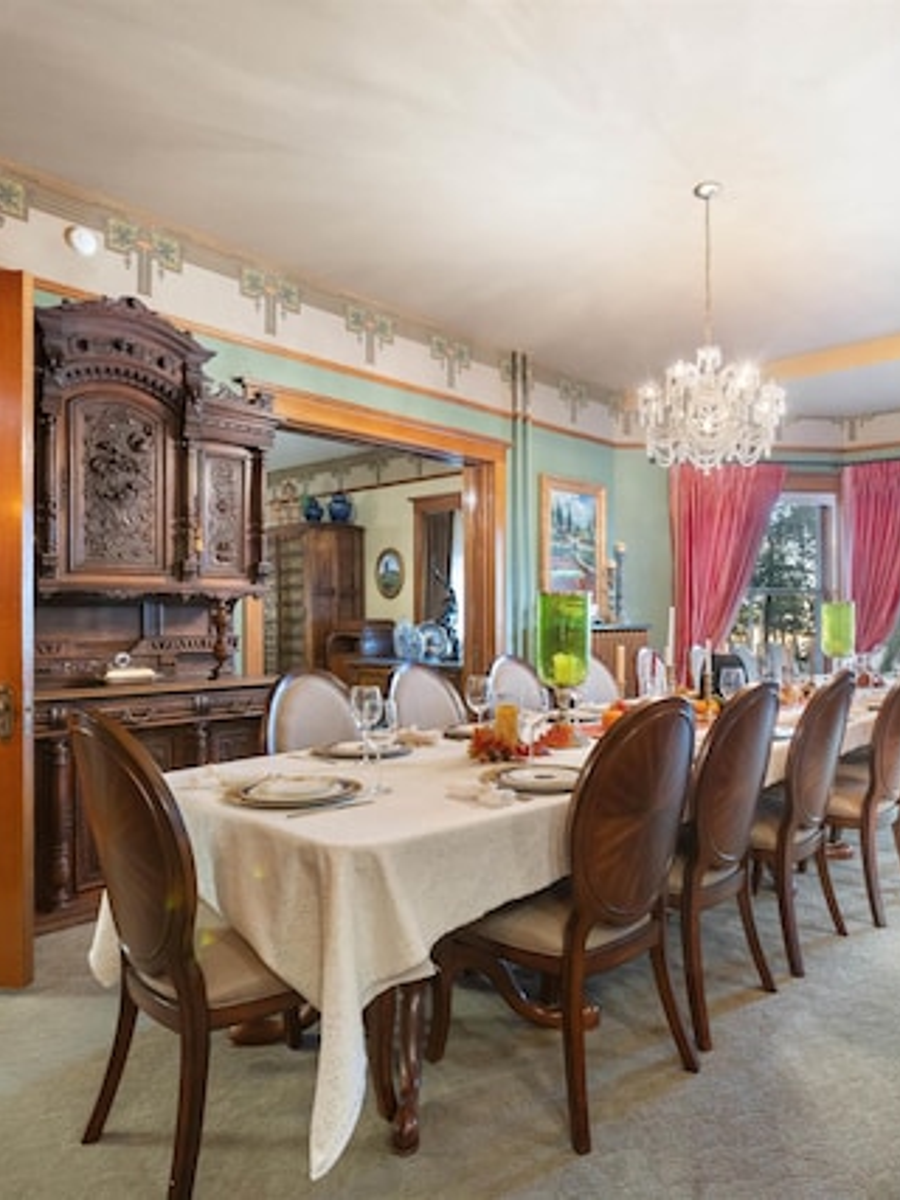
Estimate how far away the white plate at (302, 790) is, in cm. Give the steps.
Edge pixels: (225, 793), (361, 793)
Physical span ≈ 30.3 cm
Span in the image = 361 - 225 = 136 px
Focal length ≈ 800 px
Depth = focal length × physical span / span in the image = 800 × 30.3 / 136 = 178.2 cm
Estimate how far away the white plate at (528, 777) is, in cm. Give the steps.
Edge pixels: (487, 779), (579, 779)
Physical span ≈ 22.1 cm
Span in the image = 579 - 487 = 92 px
Depth = focal length × physical span / span in the image = 800 × 22.1 / 92 = 192.2 cm
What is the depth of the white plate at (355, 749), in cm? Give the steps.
Edge pixels: (311, 751), (412, 751)
Physical span ≈ 28.6 cm
Span in the image = 412 - 311 = 101 px
Depth = focal length × physical span / span in the image = 800 × 28.6 / 101 = 226.5 cm
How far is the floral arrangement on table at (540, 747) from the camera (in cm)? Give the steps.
Edge pixels: (469, 745), (570, 739)
Physical span ≈ 27.9 cm
Span in the image = √((570 - 469)² + (745 - 739)²) = 101 px
Depth = focal length × physical span / span in the image = 800 × 27.9 / 101 = 221.0 cm
